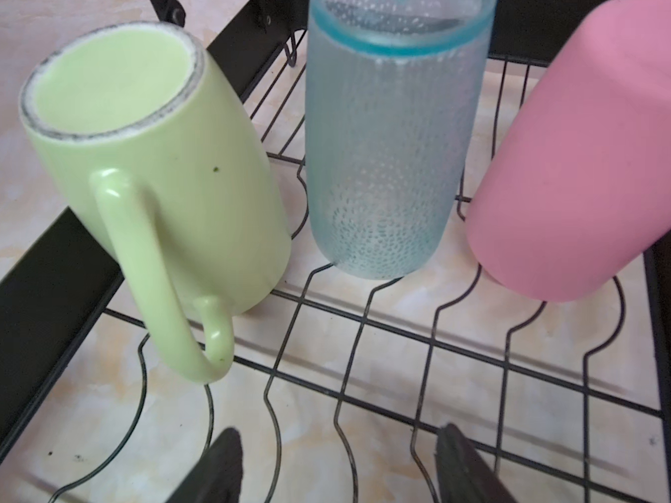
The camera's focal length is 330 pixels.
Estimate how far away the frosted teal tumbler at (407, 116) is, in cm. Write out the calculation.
Real span ≈ 6.2 cm
Edges: (305, 112), (473, 120)
Span in pixels = √((473 − 305)² + (120 − 112)²) = 168 px
Distance = focal length × real span / span in pixels = 330 × 6.2 / 168 = 12.2 cm
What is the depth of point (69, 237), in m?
0.157
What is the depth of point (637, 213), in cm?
11.8
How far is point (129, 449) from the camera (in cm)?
17.3
